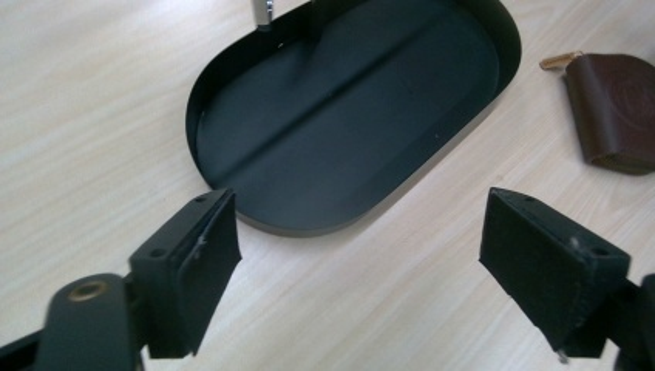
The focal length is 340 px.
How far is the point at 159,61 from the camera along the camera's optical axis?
10.17 inches

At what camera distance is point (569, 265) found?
2.59 inches

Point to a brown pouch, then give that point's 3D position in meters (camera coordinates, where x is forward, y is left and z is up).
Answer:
(614, 108), at (0.270, -0.235, 0.062)

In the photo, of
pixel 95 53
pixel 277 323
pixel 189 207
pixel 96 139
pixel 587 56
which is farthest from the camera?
pixel 587 56

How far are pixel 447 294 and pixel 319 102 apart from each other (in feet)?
0.555

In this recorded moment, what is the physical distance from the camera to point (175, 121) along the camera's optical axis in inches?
9.58

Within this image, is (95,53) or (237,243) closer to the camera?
(237,243)

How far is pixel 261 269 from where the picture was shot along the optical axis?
0.217 meters

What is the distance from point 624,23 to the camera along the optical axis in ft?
1.168

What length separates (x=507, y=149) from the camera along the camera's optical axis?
0.277 meters

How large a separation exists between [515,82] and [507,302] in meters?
0.195

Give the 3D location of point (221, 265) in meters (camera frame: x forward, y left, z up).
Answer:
(0.085, 0.026, -0.020)

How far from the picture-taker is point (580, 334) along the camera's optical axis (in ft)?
0.219

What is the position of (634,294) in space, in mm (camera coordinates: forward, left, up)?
(62, -58, -21)

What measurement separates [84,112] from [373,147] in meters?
0.211

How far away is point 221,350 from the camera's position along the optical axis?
0.650 feet

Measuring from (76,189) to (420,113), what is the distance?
25.6 cm

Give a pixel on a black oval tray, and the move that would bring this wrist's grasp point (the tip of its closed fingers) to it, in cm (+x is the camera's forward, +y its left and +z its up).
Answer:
[234, 101], offset (14.0, 8.0, 7.0)

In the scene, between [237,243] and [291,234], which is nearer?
[237,243]
